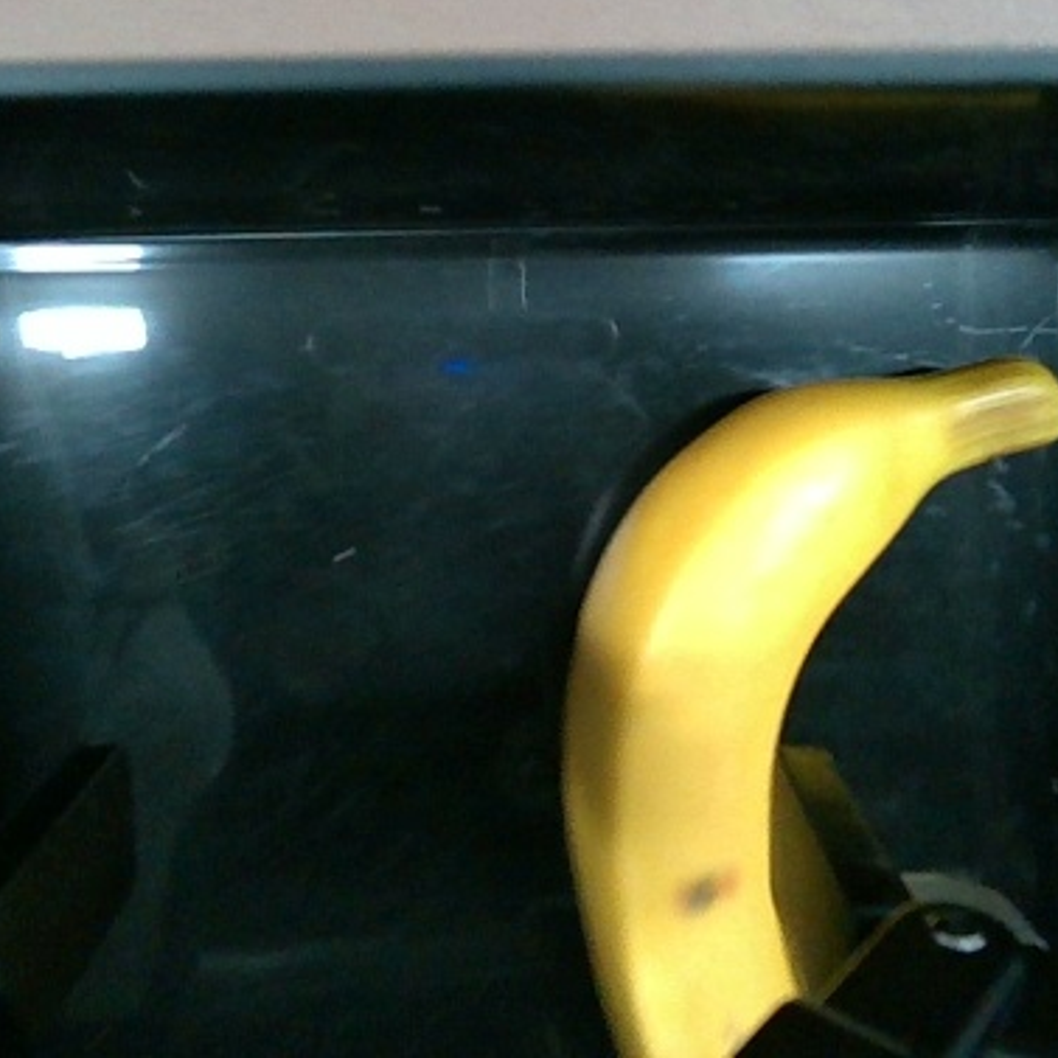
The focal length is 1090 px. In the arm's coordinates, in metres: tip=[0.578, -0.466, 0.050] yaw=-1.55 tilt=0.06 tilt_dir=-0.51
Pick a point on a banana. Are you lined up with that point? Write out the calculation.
Banana: at (739, 551)
Where the gripper would land: (461, 693)
Error right in the picture ~ 0.048 m
Error up in the picture ~ 0.034 m
Picture right, in the arm's axes = (cos(yaw), sin(yaw)) = (cos(-1.55), sin(-1.55)) = (0.021, -1.000)
Picture up, in the arm's axes = (-sin(yaw), cos(yaw)) = (1.000, 0.021)
Move = error right * picture right + error up * picture up = 0.048 * (0.021, -1.000) + 0.034 * (1.000, 0.021) = (0.035, -0.047) m
Goal = tip + move = (0.578, -0.466) + (0.035, -0.047) = (0.613, -0.513) m
Distance to move = sqrt(0.035**2 + (-0.047)**2) = 0.059 m
Lined up (within 0.02 m)? 0.059 >= 0.02, so no
